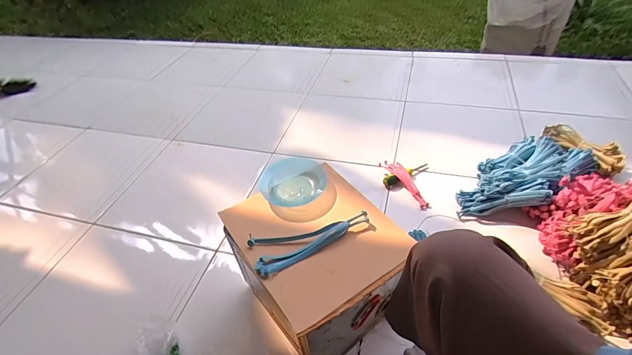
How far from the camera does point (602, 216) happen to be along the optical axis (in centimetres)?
65.9

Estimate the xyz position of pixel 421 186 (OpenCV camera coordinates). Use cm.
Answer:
(28.9, 2.4, 92.9)

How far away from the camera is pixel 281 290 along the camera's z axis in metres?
0.522

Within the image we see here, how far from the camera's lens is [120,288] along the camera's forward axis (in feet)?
2.647

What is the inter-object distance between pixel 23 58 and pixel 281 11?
1.601 meters

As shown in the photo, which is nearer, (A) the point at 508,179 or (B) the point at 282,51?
(A) the point at 508,179

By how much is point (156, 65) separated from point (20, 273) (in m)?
1.080

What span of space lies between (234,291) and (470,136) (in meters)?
1.021

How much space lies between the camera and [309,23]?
2396 mm

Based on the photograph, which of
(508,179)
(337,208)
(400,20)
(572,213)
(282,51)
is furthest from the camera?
(400,20)

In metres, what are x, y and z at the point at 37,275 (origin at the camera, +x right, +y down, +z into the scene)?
(-0.686, 0.242, 0.835)

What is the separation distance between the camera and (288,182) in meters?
0.660

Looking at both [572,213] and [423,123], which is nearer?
[572,213]

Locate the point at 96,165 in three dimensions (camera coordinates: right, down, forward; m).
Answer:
(-0.912, -0.049, 1.407)

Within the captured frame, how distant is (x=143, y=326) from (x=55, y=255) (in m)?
0.393

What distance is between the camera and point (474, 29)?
2169mm

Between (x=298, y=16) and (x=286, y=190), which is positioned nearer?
(x=286, y=190)

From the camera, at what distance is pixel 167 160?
1160mm

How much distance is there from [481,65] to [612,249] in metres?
1.017

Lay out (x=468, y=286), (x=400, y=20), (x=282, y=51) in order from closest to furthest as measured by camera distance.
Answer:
1. (x=468, y=286)
2. (x=282, y=51)
3. (x=400, y=20)

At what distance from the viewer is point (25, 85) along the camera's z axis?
1513 mm

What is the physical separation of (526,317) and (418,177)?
2.121 ft

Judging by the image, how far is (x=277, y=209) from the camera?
0.611 metres
